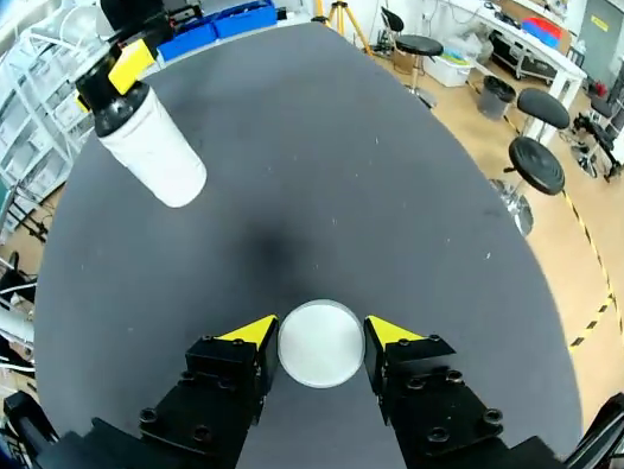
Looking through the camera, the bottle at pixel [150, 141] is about 16.4 cm away.
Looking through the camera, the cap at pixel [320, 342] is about 9.2 cm away.
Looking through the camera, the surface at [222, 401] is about 5.9 cm away.
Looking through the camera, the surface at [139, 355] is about 16.9 cm away.
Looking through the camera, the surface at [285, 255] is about 20.1 cm away.
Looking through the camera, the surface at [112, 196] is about 27.5 cm away.
